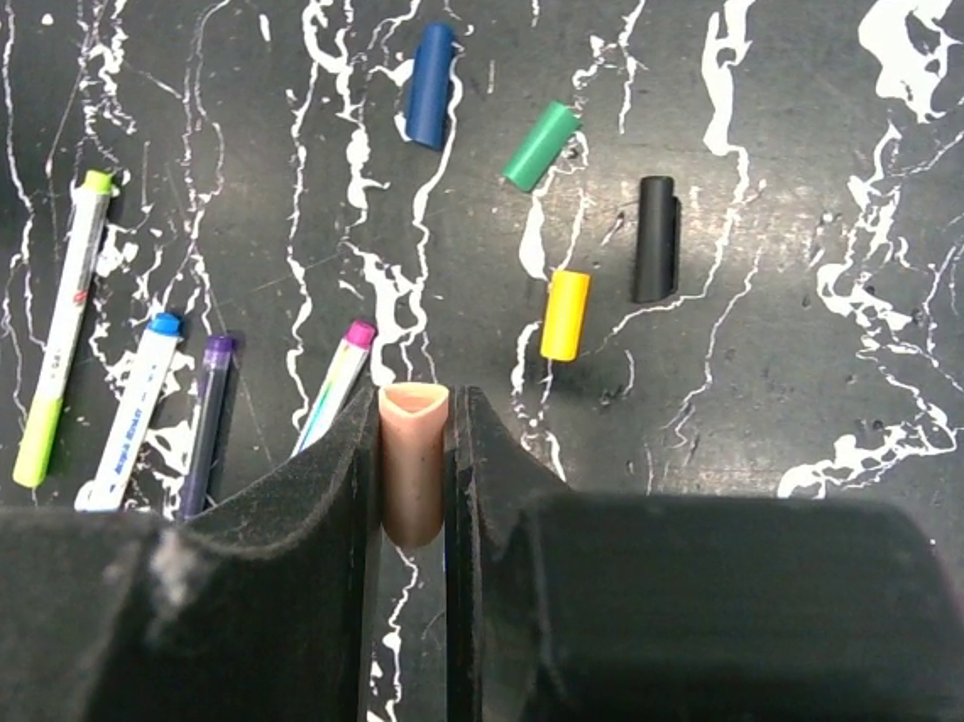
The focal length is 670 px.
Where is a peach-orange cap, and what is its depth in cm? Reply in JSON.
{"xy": [413, 477], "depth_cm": 12.5}
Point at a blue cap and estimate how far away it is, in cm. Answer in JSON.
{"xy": [428, 83], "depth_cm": 23.1}
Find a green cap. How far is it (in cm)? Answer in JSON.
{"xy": [542, 144], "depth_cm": 22.3}
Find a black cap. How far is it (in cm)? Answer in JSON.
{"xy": [655, 237], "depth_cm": 21.7}
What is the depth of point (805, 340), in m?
0.218
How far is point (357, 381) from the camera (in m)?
0.257
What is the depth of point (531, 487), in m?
0.087
